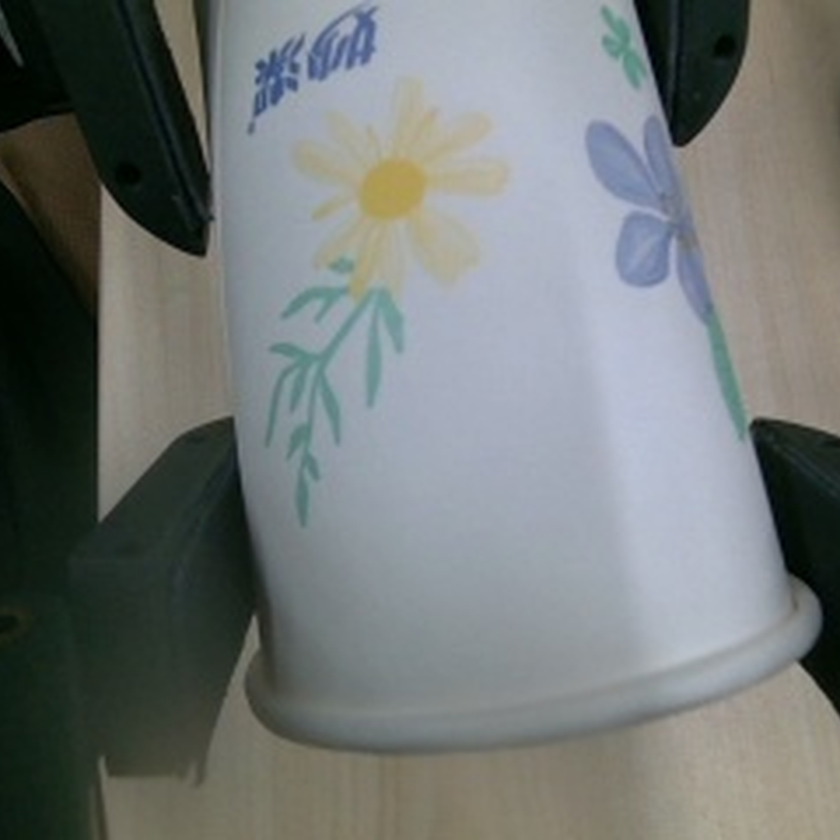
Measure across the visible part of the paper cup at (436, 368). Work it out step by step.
Physical span ≈ 4.2 cm
Endpoints: (236, 382), (721, 349)
Apparent span = √((721 − 236)² + (382 − 349)²) = 486 px
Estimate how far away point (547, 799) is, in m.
0.148
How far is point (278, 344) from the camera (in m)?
0.063
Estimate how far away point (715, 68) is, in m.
0.093
